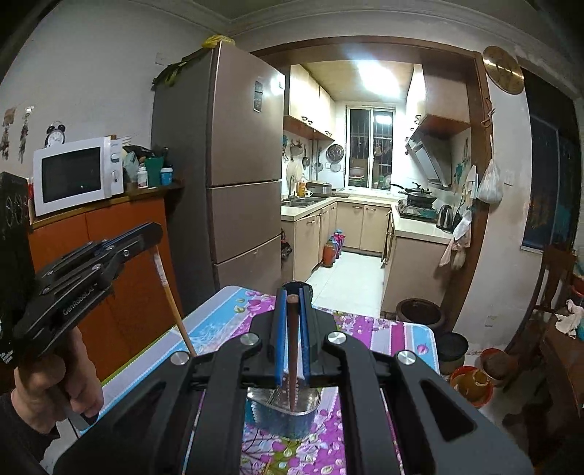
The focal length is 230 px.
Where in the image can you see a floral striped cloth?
(394,333)

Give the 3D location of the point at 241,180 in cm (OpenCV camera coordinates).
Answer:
(-24.2, -28.7, 101.2)

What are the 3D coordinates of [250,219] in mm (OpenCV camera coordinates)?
(-216, -116, 1133)

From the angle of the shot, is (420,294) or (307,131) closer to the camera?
(420,294)

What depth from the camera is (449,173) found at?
167.0 centimetres

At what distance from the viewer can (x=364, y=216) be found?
296.6 centimetres

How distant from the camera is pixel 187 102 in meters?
0.830

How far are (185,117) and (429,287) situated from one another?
6.411 feet

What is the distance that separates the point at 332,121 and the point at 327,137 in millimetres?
356

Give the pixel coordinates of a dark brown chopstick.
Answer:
[292, 358]

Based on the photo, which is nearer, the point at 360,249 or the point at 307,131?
the point at 307,131

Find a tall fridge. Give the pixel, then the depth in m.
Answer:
(234,175), 0.961 m

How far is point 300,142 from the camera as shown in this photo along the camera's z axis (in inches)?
114.98

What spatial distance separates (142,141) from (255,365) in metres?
1.443

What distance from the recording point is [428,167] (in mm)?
2052

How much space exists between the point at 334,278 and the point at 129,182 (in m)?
2.203

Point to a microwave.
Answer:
(77,175)

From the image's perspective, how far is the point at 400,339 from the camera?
56.1 centimetres

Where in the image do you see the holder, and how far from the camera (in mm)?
(283, 413), 257 mm

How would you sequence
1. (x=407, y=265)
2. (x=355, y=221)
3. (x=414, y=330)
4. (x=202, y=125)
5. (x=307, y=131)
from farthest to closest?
(x=355, y=221), (x=307, y=131), (x=407, y=265), (x=202, y=125), (x=414, y=330)

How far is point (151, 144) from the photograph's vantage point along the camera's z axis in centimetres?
106.1

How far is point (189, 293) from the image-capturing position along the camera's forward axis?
114.7 cm

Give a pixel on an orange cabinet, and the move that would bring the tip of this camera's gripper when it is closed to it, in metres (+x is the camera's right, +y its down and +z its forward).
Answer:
[129,218], offset (-0.689, -0.134, 0.625)
